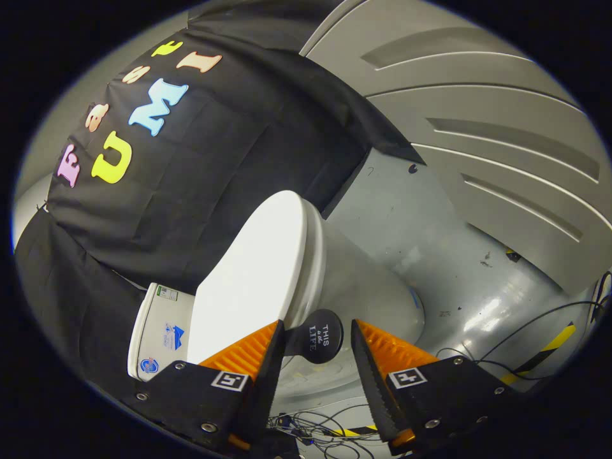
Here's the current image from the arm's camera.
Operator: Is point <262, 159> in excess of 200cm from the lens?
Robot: no
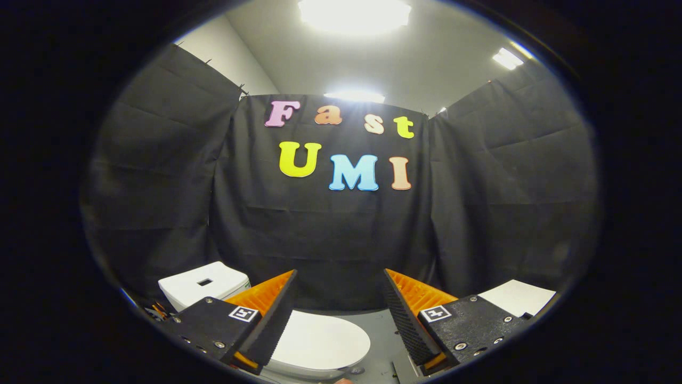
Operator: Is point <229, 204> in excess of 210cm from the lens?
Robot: no
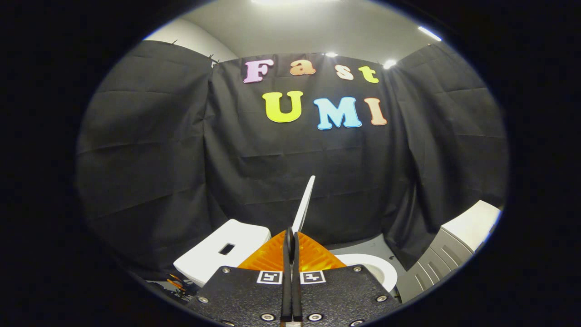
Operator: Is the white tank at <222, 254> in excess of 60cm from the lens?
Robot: no
